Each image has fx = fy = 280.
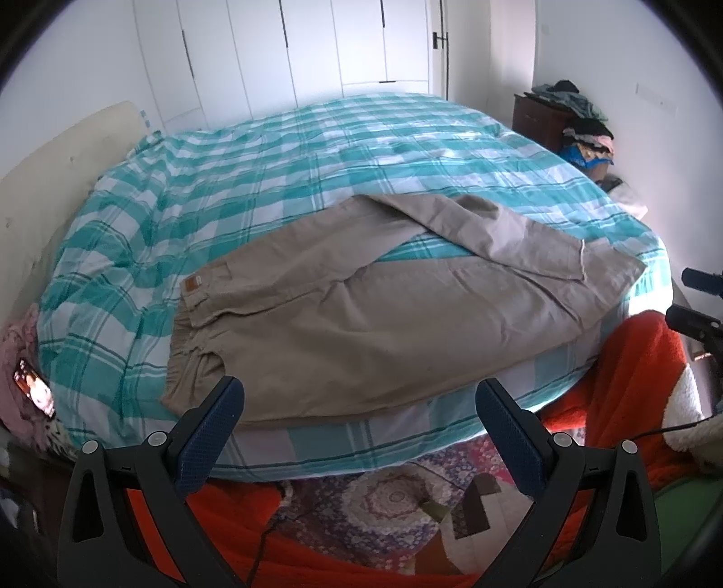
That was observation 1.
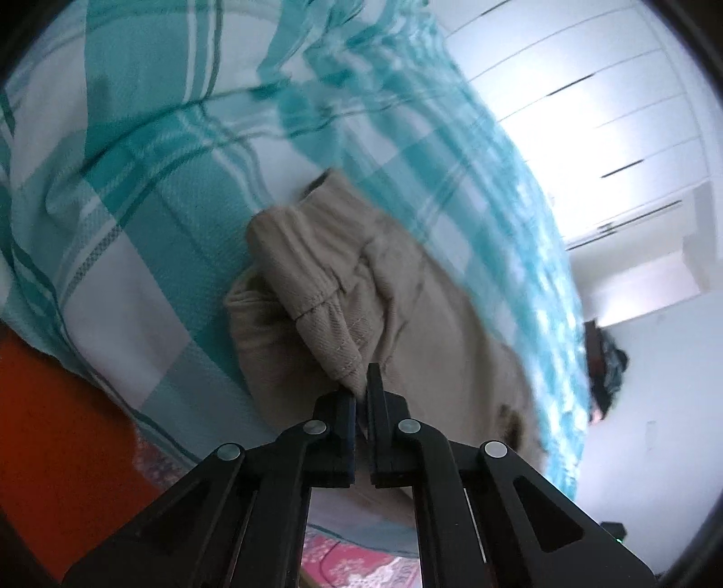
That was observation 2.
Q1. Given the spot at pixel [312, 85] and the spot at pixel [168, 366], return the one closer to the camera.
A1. spot at pixel [168, 366]

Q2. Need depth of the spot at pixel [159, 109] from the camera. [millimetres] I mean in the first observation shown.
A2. 1450

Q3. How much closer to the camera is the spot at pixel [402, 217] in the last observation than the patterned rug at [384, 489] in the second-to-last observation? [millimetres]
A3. 332

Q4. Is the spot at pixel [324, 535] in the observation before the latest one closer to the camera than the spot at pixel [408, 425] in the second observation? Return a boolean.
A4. false

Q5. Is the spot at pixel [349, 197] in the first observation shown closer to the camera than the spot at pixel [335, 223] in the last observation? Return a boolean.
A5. false

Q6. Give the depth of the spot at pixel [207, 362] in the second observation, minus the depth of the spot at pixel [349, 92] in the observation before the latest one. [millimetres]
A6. -1732

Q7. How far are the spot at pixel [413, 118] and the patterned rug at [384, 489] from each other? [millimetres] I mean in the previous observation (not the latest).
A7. 1359

